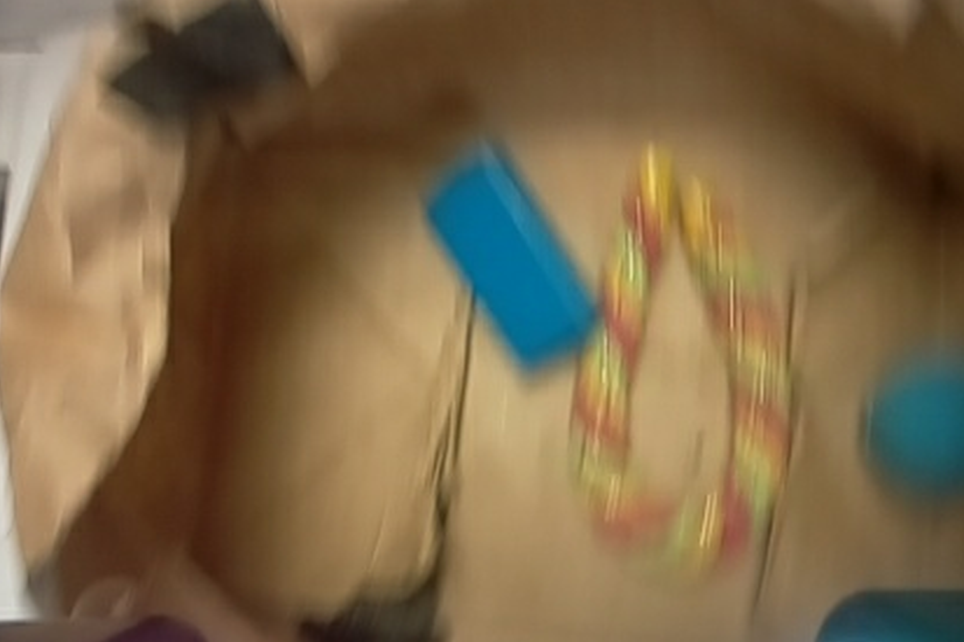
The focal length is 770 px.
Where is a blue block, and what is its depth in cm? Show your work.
Pixel: (491, 225)
Edge pixels: (453, 165), (571, 353)
Size in pixels = √((571 − 453)² + (353 − 165)²) = 222 px
Physical size ≈ 6.7 cm
Depth = focal length × physical size / size in pixels = 770 × 6.7 / 222 = 23.2 cm
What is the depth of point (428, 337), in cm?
25.3
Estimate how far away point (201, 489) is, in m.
0.256
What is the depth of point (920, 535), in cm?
23.5
